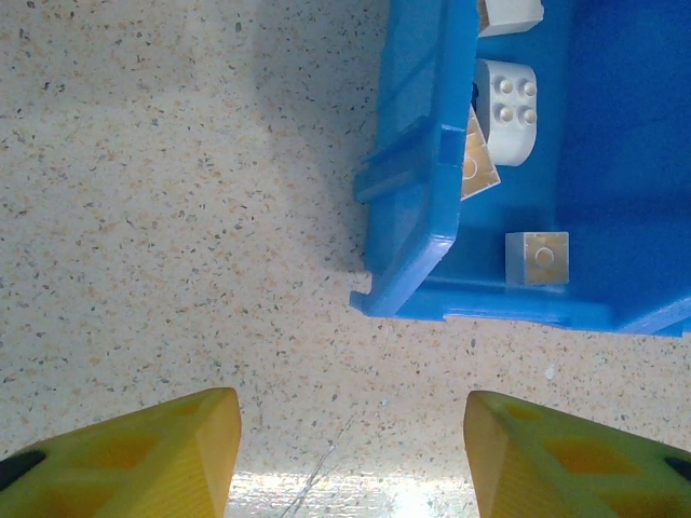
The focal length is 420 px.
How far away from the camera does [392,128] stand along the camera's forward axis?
0.211m

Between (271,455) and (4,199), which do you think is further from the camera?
(271,455)

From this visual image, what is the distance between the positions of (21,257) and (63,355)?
0.174ft

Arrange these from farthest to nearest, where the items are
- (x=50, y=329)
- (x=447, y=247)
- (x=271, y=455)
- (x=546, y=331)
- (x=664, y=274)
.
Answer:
(x=546, y=331) → (x=271, y=455) → (x=50, y=329) → (x=664, y=274) → (x=447, y=247)

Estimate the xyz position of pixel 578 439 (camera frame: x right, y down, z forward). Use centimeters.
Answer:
(3.8, 3.0, 6.8)

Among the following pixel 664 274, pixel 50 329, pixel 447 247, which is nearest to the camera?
pixel 447 247

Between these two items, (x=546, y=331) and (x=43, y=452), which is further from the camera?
(x=546, y=331)

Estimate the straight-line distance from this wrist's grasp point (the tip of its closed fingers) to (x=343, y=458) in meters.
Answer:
0.178

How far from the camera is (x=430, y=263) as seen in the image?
15.3 cm

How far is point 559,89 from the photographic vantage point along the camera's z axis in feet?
0.884

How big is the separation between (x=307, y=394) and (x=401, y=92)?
171mm

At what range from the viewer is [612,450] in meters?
0.065

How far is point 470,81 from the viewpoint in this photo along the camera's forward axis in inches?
5.57

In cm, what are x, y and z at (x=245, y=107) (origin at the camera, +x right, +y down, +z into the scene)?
(-5.5, -8.3, 23.1)

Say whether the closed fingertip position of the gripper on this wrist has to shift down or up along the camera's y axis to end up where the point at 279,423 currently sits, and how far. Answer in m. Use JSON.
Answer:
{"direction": "down", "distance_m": 0.060}

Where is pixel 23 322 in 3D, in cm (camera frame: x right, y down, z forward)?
(-16.0, 3.2, 20.7)

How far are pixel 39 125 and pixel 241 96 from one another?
0.100 meters

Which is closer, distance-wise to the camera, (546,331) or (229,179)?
(229,179)

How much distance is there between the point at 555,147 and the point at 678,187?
9.0 centimetres

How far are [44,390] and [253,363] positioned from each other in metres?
0.104

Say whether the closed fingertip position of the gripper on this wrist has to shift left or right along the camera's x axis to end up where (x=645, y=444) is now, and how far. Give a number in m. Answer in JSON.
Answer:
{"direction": "right", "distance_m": 0.046}

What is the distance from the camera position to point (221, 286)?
0.755ft

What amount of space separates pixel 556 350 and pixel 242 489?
219 mm

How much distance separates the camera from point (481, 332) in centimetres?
27.0

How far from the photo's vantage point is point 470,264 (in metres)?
0.263

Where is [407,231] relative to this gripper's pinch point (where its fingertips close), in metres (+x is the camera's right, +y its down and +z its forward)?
(0.024, -0.045, 0.078)

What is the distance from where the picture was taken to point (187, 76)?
8.78 inches
